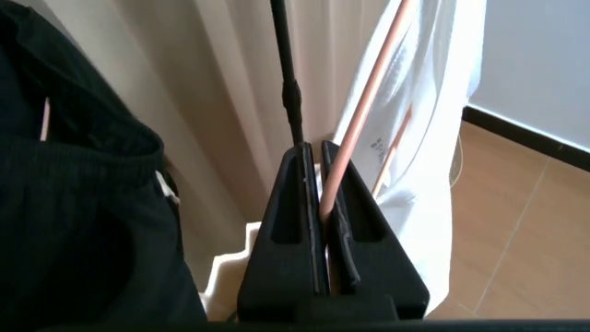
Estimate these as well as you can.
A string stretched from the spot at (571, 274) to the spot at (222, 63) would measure 1265 millimeters.
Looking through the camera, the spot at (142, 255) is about 248 millimeters away.
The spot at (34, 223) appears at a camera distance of 197 millimeters.
